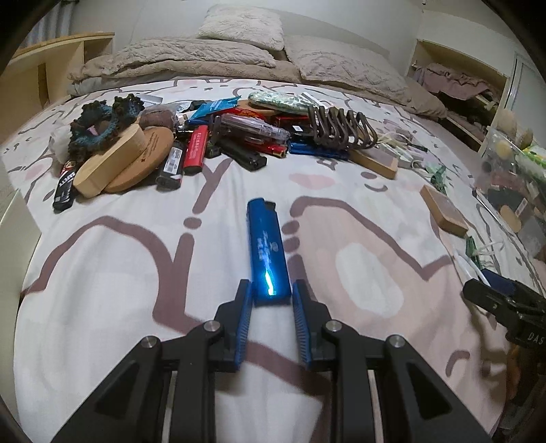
Q1. If the hand sits mid-frame, which side of it, left or right, has less room to spare because of the cork disc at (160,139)?
A1. left

Q2. Facing the camera, which way do I nudge the blue lighter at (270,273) so it gets nearer the wooden block at (106,165), my right or left?
A2. right

Q3. If y grows downward from the top of the photo, does the cork disc have a bigger y than the blue lighter?
A3. no

Q4. With y growing downward, would a filter keeping objects whose y is greater than the y of the cork disc keep the blue lighter?
A4. yes

Q5. Would it be correct to say the blue lighter sits farther from the lens than the cork disc?
A5. no

Q6. After turning the printed photo 180 degrees, which side of the blue lighter is the wooden block at (106,165) on, right or left?
A6. right

